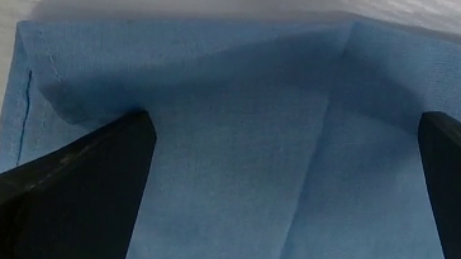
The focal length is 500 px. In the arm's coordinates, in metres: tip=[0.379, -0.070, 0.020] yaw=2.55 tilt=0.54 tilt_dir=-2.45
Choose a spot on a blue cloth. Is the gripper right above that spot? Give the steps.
Blue cloth: at (313, 111)
Where the gripper would land: (283, 118)
Offset right in the image ≈ 0.009 m
Offset up in the image ≈ 0.001 m
Image right, in the arm's axes = (cos(yaw), sin(yaw)) = (cos(2.55), sin(2.55)) = (-0.830, 0.558)
Image up, in the arm's axes = (-sin(yaw), cos(yaw)) = (-0.558, -0.830)
Move = offset right × image right + offset up × image up = 0.009 × (-0.830, 0.558) + 0.001 × (-0.558, -0.830) = (-0.008, 0.004) m
New position = tip + move = (0.379, -0.070) + (-0.008, 0.004) = (0.371, -0.066) m
Distance to move = √((-0.008)² + 0.004²) = 0.009 m
Lined up (within 0.02 m)? 0.009 < 0.02, so yes
